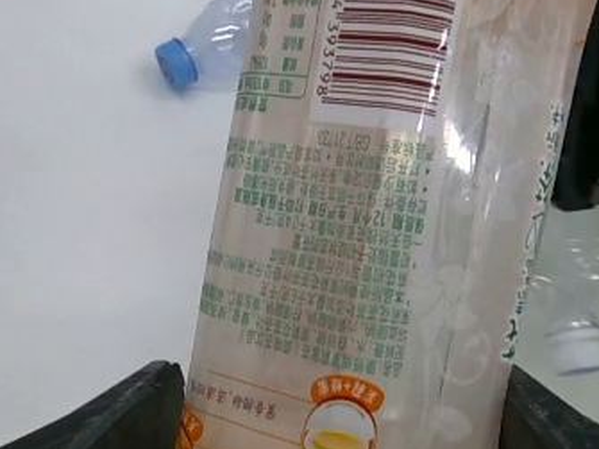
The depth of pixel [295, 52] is 0.117 metres.
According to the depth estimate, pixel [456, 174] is 0.111 metres from the camera.
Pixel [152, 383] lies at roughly 0.130 metres from the camera.
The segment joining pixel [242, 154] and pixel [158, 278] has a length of 0.333 metres.
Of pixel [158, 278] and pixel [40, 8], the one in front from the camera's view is pixel [158, 278].
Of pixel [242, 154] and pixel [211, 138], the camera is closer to pixel [242, 154].
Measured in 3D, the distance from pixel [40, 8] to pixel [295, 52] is 0.465 metres.
